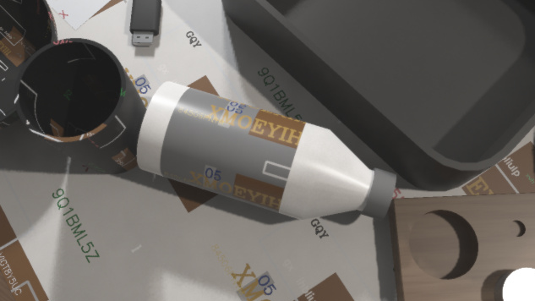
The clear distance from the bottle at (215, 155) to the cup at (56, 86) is 4 millimetres.
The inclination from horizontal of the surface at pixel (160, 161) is 56 degrees.
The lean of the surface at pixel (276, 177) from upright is 61 degrees.
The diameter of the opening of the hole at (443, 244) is 43 millimetres.
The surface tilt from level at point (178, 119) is 0 degrees.
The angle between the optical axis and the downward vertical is 15 degrees.
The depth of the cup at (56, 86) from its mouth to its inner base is 81 millimetres.
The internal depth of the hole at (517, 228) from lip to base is 4 millimetres.
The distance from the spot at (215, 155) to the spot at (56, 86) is 108 millimetres.
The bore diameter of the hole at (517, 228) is 10 millimetres.
